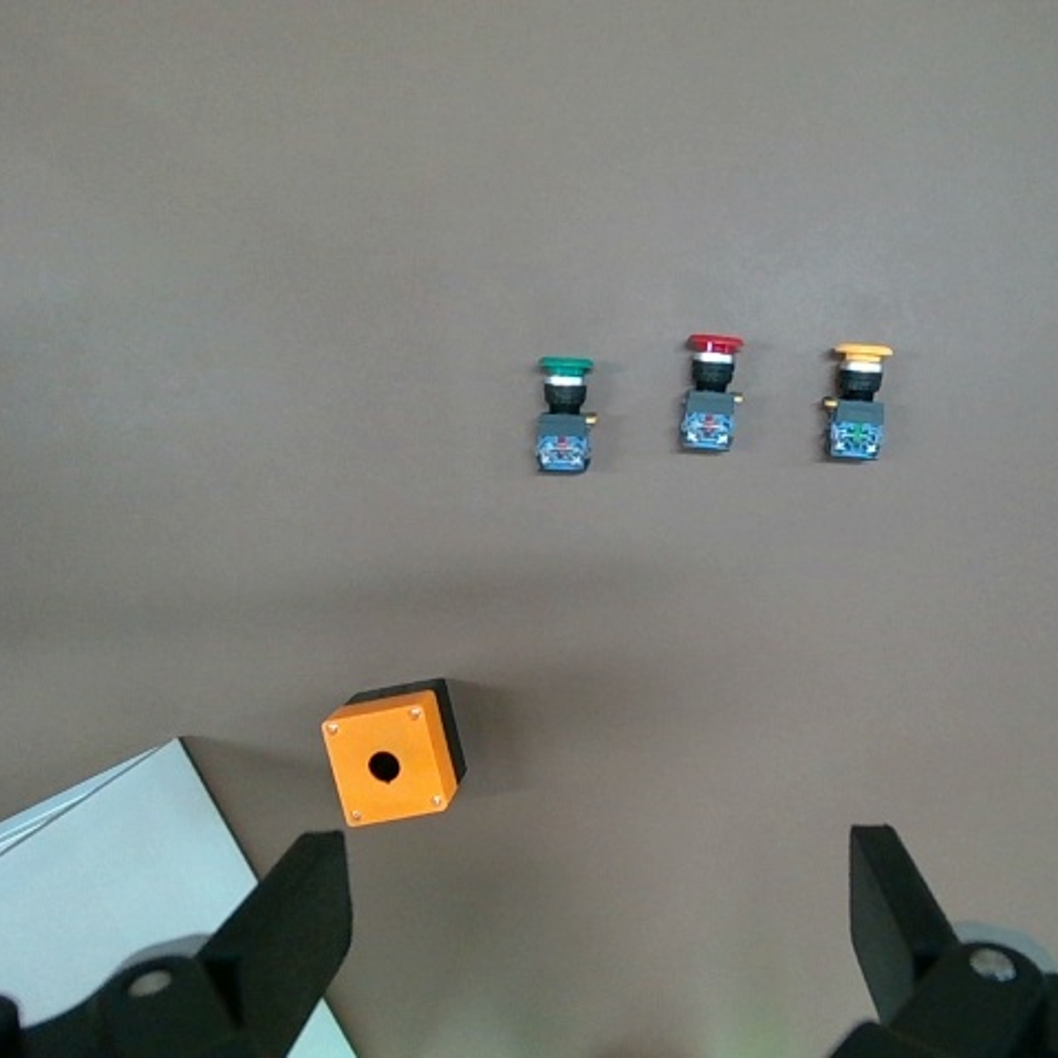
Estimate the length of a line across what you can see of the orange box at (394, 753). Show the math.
Actual span ~ 8.8 cm
Edges: (380, 691), (409, 815)
Apparent span = sqrt((409 - 380)**2 + (815 - 691)**2) = 127 px
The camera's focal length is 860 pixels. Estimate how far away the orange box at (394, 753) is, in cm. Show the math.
Distance from the camera = focal length * actual span / apparent span = 860 * 8.8 / 127 = 59.6 cm
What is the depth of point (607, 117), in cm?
58.2
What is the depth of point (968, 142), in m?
0.58
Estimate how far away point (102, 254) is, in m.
0.60
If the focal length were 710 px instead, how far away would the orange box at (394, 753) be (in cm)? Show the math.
Distance from the camera = focal length * actual span / apparent span = 710 * 8.8 / 127 = 49.2 cm
